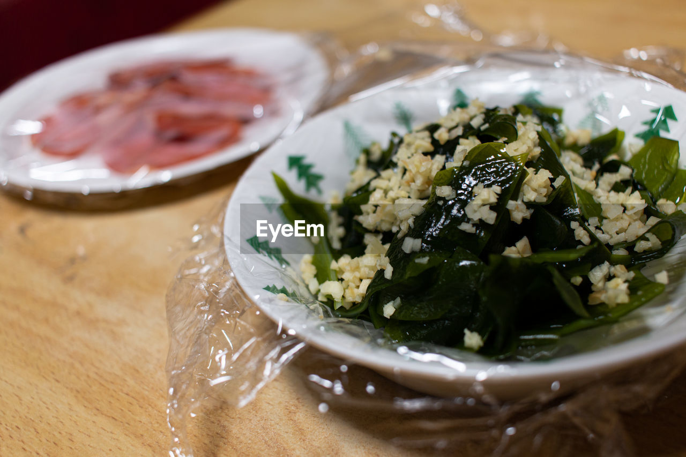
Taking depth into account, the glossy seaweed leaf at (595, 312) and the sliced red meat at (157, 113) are 308mm apart.
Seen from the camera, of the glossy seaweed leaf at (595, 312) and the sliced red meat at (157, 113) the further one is the sliced red meat.
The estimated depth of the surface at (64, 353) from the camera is 284mm.
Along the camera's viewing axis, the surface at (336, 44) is 466mm out.
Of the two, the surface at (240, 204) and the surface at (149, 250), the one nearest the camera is the surface at (240, 204).
